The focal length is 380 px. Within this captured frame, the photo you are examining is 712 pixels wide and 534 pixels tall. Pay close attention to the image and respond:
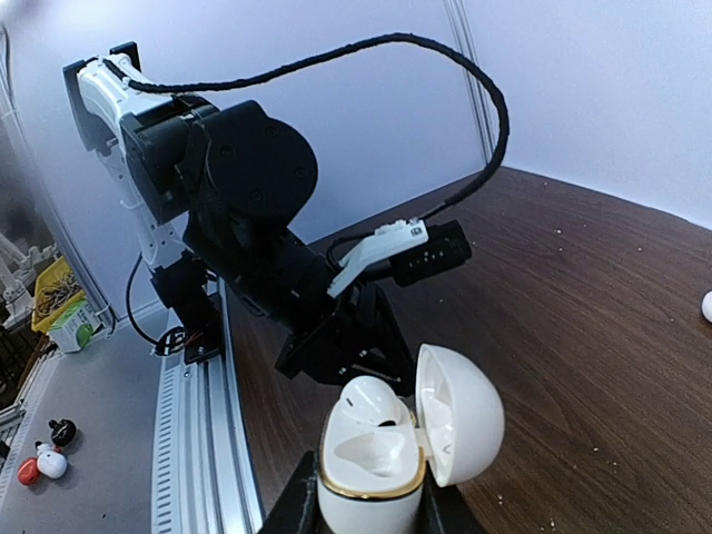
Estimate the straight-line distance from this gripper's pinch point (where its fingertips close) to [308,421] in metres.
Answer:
0.31

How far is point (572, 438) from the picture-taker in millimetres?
264

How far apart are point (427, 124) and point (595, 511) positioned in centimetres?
83.1

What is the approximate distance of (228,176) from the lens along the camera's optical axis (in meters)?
0.16

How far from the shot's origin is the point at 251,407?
16.22 inches

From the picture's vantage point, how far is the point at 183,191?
0.741ft

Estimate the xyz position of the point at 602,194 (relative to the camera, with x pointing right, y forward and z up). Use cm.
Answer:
(45.8, 60.8, 13.3)

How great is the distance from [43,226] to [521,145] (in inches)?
57.11

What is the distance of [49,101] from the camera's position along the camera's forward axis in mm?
521

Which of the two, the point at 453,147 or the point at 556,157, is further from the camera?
the point at 453,147

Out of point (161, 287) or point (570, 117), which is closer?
point (161, 287)

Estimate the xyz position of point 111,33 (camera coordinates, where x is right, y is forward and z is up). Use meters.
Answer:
(-0.483, 0.524, 0.446)

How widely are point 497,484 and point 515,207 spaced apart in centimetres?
52.4

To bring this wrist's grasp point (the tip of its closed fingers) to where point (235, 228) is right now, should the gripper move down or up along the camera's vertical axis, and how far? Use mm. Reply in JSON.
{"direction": "up", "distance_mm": 72}

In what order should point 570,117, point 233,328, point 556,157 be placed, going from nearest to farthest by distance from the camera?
1. point 233,328
2. point 570,117
3. point 556,157

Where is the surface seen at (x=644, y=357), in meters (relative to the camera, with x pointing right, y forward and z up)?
(0.285, 0.297, -0.094)

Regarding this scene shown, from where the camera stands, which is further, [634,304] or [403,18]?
[403,18]

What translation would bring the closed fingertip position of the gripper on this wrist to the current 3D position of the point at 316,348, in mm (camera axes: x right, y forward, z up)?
(-30, 141, 1)

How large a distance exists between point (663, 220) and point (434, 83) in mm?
592

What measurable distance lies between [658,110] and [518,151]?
39.6 cm

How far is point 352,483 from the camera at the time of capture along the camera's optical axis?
0.06 metres

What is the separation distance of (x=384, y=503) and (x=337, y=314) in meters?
0.17

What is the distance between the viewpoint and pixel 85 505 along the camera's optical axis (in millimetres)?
307

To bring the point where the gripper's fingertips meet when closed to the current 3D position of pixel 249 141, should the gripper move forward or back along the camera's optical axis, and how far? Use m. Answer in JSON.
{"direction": "forward", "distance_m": 0.080}

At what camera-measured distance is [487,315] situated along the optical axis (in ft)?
1.43

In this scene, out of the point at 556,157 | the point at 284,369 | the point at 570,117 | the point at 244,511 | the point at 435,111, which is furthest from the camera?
the point at 435,111

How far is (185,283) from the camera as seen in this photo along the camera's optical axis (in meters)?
0.54
